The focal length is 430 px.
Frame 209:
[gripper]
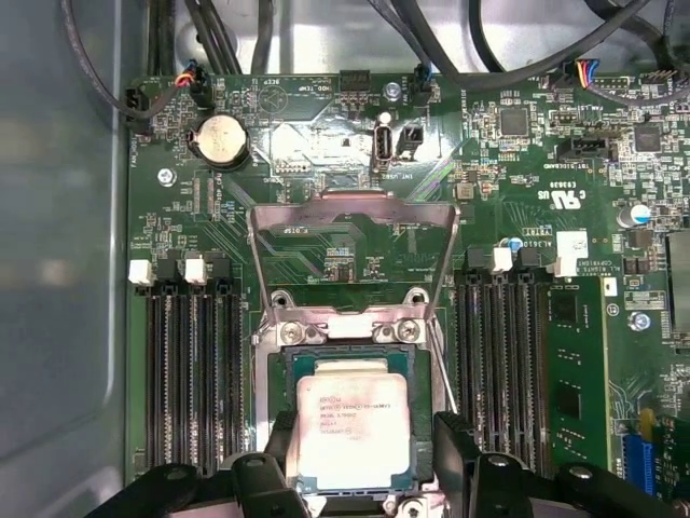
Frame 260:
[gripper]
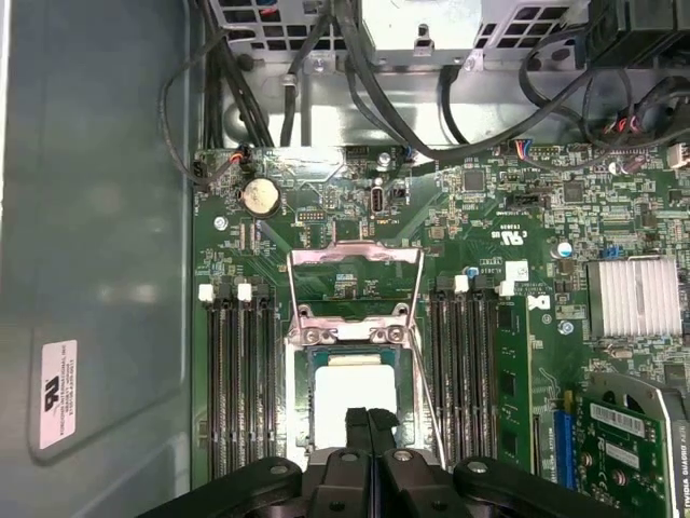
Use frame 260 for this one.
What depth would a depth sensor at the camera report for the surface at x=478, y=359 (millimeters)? approx. 237 millimeters
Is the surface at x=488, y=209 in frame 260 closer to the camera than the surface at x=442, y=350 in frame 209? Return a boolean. false
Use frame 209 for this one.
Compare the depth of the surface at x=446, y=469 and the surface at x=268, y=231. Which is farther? the surface at x=268, y=231
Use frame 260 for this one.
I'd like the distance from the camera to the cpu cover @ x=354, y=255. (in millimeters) approx. 244 millimeters
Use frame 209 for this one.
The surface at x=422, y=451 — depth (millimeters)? approx. 168 millimeters
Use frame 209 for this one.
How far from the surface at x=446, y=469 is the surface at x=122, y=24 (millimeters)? approx. 210 millimeters
